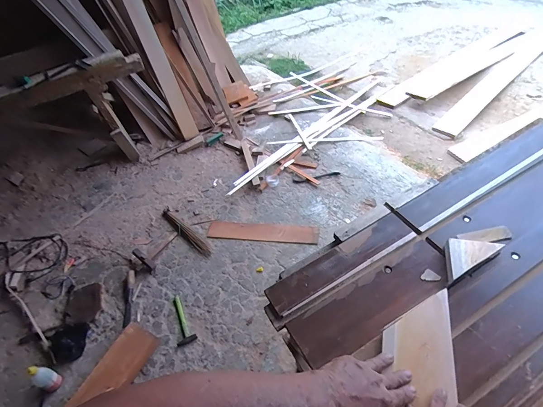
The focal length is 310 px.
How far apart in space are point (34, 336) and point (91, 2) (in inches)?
80.01

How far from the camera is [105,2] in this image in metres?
2.034

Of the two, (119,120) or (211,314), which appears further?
(119,120)

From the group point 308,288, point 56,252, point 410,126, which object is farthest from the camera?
point 410,126

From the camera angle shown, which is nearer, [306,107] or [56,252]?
[56,252]

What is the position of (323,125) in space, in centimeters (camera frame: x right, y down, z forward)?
(37.9, -57.4, 225.5)

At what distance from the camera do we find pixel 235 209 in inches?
72.90

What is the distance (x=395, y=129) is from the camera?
2.246m

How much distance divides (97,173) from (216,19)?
5.111 feet

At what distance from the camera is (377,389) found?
39.8 centimetres

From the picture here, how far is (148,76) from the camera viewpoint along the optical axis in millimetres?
2110

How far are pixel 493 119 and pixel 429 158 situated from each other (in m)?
0.706

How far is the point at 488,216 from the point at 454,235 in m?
0.097

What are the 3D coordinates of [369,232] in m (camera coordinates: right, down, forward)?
(0.216, 0.064, 0.679)

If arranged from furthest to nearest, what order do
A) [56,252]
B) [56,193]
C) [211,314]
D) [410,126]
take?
1. [410,126]
2. [56,193]
3. [56,252]
4. [211,314]

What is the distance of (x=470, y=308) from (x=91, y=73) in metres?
2.026

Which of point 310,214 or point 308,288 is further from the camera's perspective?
point 310,214

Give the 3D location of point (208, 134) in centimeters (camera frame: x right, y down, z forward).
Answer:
(-46.4, -50.7, 226.4)

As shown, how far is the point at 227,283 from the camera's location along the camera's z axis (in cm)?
153.2

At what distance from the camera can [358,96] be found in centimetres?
250.6

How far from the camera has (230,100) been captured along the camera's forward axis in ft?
7.855

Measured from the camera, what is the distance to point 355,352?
51.4 centimetres

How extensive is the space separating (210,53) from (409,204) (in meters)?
2.202
